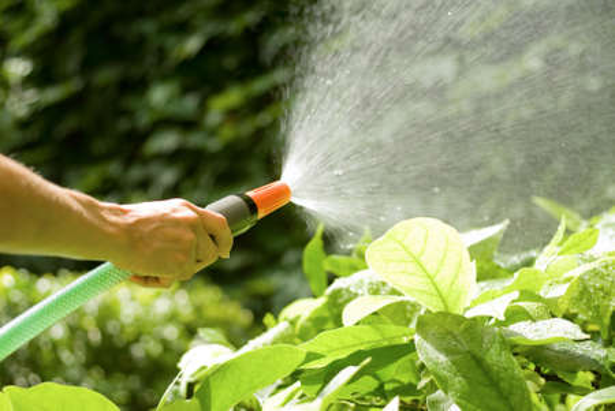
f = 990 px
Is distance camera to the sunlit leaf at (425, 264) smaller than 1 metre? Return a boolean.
true

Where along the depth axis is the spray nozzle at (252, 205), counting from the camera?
about 0.930 metres

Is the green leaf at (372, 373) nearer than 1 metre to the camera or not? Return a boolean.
true

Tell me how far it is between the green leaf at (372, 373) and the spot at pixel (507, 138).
about 0.421 metres

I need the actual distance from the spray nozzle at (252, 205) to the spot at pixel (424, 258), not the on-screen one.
about 0.236 metres

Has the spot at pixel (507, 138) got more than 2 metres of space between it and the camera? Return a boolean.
false

